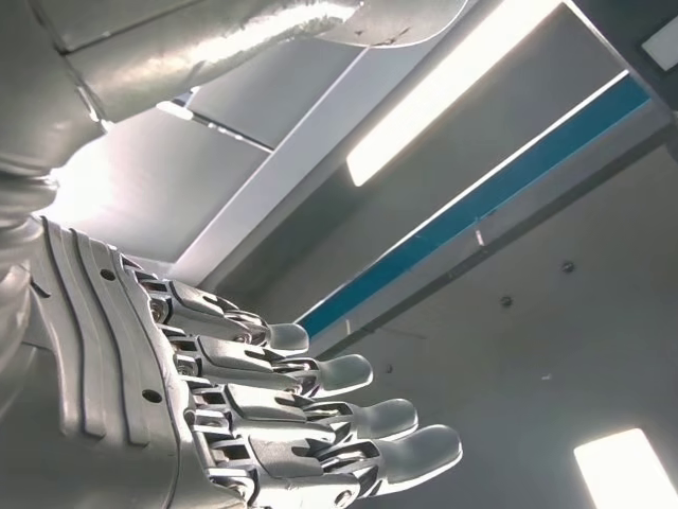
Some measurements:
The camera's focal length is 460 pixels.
> Between the spot at pixel x=530, y=175 and the spot at pixel x=527, y=278, how much farther out is the latter?
about 0.35 m
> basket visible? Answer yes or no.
no
> What distance is the ceiling near x=561, y=318 from the camera at? It may not be in the frame, in which case answer "absent".
about 1.44 m
